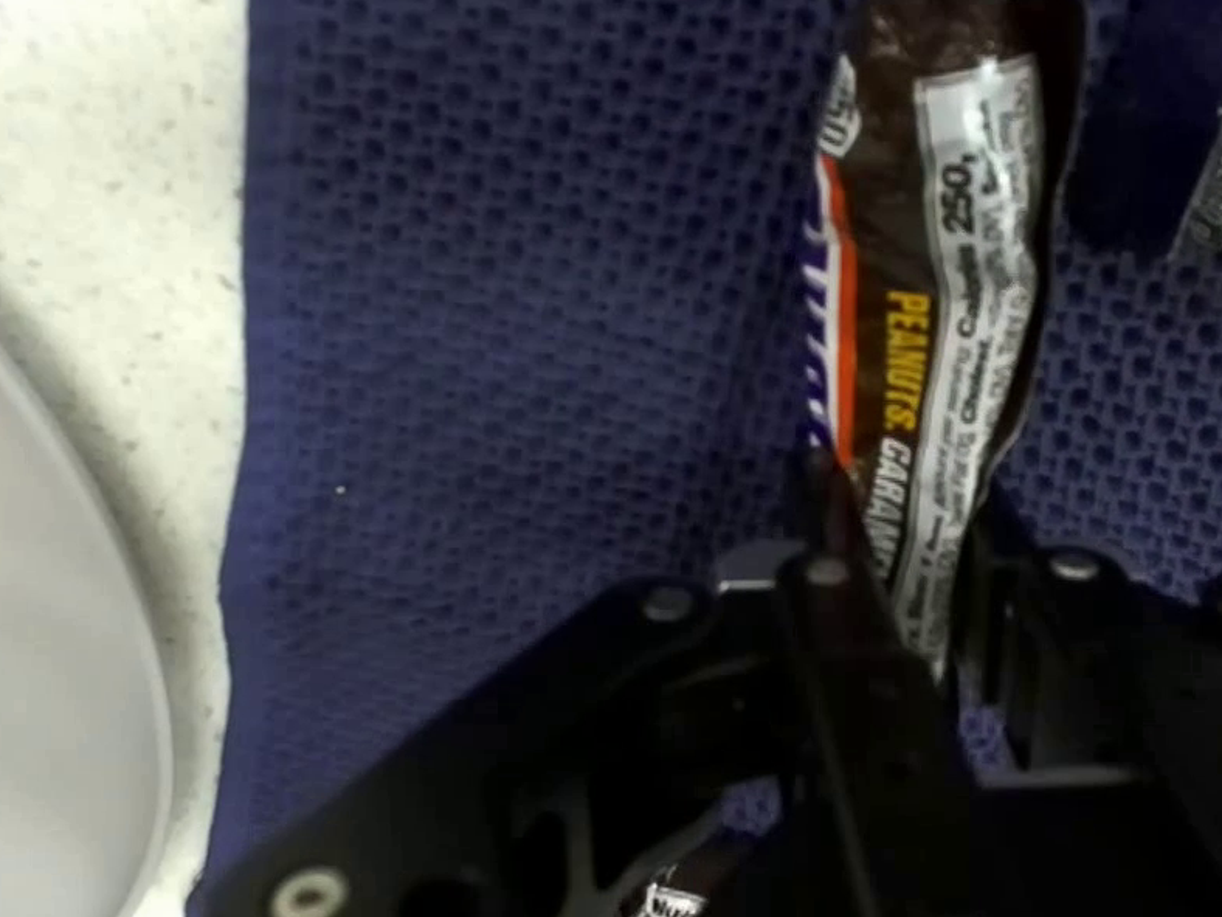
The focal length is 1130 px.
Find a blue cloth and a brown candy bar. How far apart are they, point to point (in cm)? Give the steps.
Blue cloth: at (518, 244), depth ≈ 17.5 cm
Brown candy bar: at (943, 276), depth ≈ 13.3 cm
Gap in the image plane ≈ 5.7 cm
Depth gap = 17.5 - 13.3 = 4.2 cm
Distance = √(gap in the image plane² + depth gap²) = √(5.7² + 4.2²) = 7.1 cm
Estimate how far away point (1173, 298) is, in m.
0.173
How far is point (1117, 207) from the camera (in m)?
0.161
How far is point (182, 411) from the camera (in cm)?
19.3
